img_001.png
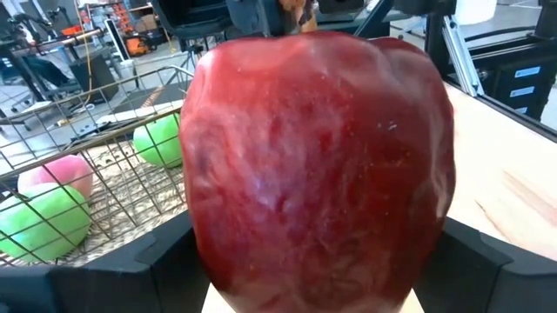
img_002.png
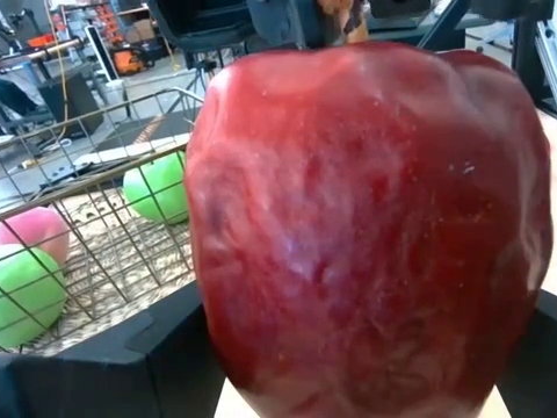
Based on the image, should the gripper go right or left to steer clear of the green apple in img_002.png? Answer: Right.
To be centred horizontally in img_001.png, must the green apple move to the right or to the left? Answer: Right.
